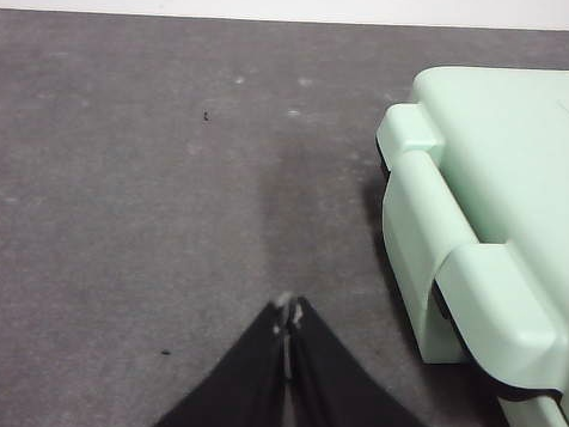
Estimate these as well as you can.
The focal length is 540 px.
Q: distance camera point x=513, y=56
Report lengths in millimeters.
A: 620 mm.
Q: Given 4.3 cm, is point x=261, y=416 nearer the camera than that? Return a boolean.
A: False
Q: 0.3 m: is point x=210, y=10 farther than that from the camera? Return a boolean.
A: True
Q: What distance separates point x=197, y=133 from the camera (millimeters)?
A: 427 mm.
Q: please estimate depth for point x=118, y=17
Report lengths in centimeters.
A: 65 cm.
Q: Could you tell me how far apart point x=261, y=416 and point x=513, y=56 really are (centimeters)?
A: 63 cm.
